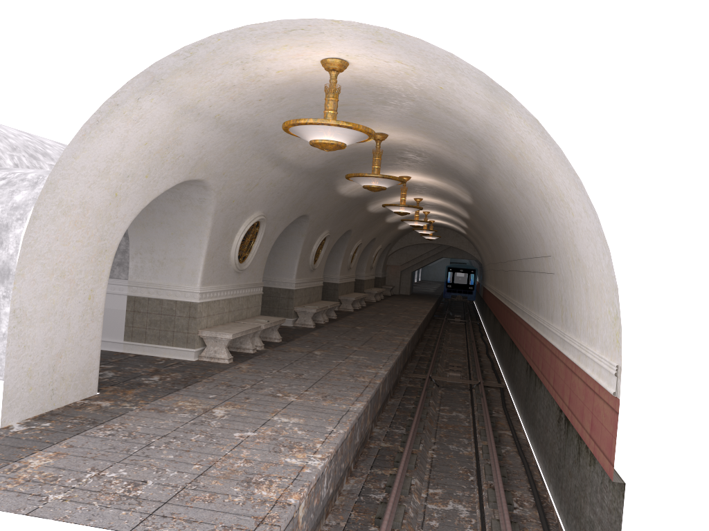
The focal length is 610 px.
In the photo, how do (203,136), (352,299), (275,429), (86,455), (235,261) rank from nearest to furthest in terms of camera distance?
(86,455) < (275,429) < (203,136) < (235,261) < (352,299)

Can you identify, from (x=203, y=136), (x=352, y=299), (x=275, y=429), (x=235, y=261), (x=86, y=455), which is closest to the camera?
(x=86, y=455)

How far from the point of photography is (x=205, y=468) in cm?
533

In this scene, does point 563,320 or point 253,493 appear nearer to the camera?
point 253,493

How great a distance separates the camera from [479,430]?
1122 cm

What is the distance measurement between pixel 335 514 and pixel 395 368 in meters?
5.15

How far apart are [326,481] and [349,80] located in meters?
4.47

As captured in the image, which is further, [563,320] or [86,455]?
[563,320]

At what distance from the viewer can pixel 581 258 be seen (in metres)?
6.19

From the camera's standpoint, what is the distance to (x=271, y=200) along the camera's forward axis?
1180cm

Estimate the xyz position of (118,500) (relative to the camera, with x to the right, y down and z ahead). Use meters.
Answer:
(-1.74, 1.74, 4.52)

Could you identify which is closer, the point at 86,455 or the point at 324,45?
the point at 86,455

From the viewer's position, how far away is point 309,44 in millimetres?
6076

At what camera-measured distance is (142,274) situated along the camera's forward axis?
10377 mm

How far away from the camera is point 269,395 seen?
8.23 m

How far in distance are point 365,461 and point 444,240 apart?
25678 millimetres

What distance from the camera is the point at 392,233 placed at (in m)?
29.7

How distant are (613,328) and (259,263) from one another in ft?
29.0

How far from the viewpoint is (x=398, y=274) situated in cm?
3590

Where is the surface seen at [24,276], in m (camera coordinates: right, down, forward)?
(-3.25, 0.11, 6.05)

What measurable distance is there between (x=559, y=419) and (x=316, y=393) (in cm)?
330

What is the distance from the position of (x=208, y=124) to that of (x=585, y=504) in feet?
19.7

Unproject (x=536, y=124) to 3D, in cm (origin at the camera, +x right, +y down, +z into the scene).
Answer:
(155, -120, 524)
